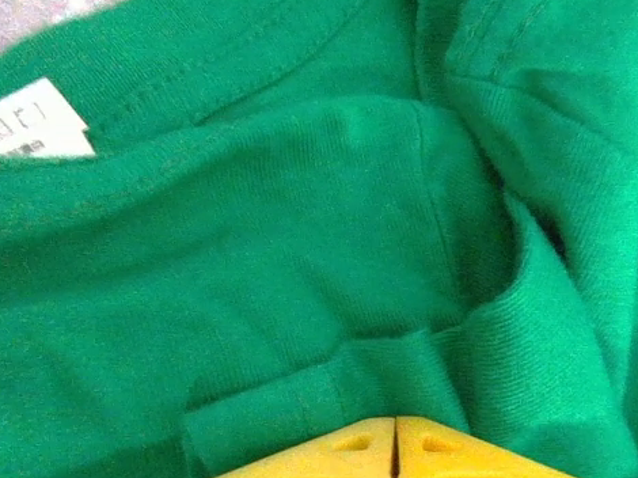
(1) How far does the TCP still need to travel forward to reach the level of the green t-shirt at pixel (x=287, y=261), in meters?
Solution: around 0.012 m
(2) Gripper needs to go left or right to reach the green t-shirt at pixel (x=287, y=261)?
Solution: left
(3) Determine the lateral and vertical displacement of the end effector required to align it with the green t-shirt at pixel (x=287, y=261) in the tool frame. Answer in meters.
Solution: left by 0.019 m, then up by 0.030 m
